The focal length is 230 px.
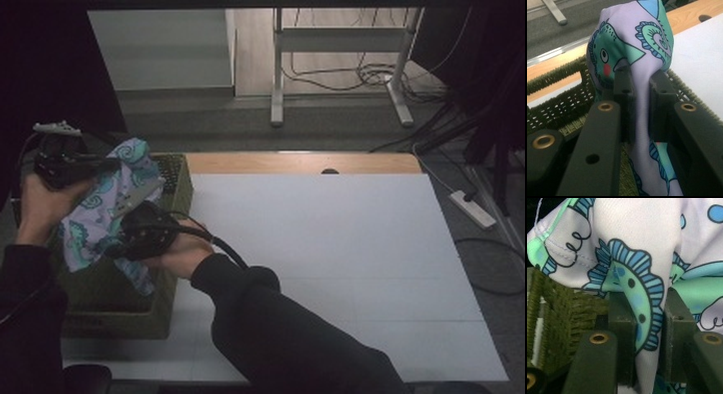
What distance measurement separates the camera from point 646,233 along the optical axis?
0.079m

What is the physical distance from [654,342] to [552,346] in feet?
0.567

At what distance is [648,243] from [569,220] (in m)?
0.033

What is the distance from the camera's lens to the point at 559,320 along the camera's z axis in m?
0.255

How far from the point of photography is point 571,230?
8.8cm

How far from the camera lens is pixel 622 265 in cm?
7.9

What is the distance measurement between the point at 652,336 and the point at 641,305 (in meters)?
0.011

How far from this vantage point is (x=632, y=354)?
81 millimetres

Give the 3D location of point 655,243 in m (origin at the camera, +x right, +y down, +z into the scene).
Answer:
(0.011, -0.018, 0.079)

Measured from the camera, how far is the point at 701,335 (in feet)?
0.243

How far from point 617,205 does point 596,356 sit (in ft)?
0.176

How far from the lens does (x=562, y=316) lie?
26.5 centimetres

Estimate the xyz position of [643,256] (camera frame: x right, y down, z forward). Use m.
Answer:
(0.006, -0.014, 0.078)

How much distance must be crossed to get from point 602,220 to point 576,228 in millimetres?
13

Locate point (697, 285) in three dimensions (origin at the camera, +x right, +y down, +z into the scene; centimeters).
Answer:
(4.0, -0.6, 12.6)

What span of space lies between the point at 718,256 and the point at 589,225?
0.067m

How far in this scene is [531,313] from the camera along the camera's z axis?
0.189 meters

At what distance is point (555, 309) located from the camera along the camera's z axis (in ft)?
0.826
